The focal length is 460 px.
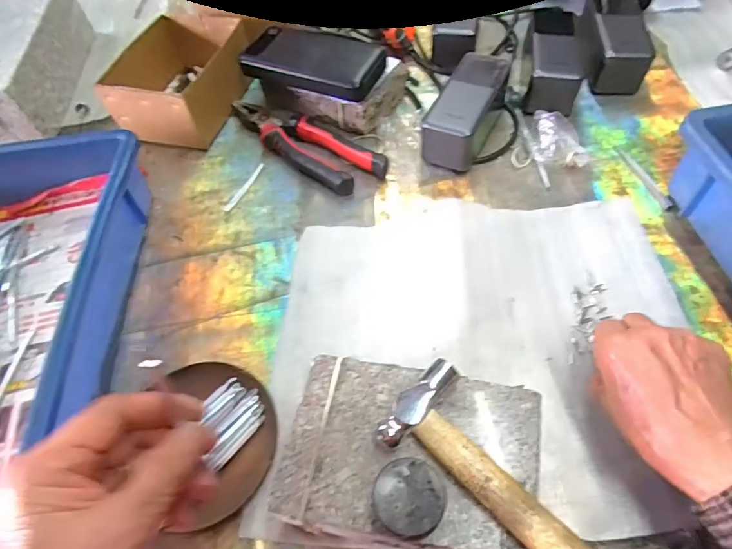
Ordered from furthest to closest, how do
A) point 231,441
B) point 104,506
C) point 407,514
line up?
point 231,441
point 407,514
point 104,506

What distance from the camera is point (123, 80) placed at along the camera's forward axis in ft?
1.712

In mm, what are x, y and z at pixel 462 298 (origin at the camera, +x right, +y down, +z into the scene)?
(78, 20, 375)

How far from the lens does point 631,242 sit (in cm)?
41.6

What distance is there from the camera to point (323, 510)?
26.1 centimetres

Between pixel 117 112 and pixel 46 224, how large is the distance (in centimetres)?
14.2

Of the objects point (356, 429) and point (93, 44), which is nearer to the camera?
point (356, 429)

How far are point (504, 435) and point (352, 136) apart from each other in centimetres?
36.5

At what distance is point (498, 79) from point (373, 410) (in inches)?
14.39

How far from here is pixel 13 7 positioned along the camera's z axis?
57.6 cm

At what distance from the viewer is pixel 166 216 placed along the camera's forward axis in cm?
47.6

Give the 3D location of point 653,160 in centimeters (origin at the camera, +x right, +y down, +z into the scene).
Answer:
(29.3, -11.6, 47.1)

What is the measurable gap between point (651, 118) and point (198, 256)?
0.501 meters

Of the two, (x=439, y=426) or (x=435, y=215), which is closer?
(x=439, y=426)

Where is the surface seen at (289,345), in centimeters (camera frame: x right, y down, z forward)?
(-6.4, 5.9, 38.6)

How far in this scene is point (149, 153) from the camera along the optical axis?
1.718 ft

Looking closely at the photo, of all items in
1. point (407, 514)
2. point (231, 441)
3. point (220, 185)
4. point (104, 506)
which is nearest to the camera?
point (104, 506)

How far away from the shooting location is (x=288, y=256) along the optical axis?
0.432 meters

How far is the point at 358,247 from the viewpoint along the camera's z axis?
0.415 m

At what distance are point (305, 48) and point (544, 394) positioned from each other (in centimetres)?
41.1

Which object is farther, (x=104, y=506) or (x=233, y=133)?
(x=233, y=133)

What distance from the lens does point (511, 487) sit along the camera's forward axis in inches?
9.62

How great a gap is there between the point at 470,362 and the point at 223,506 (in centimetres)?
20.5
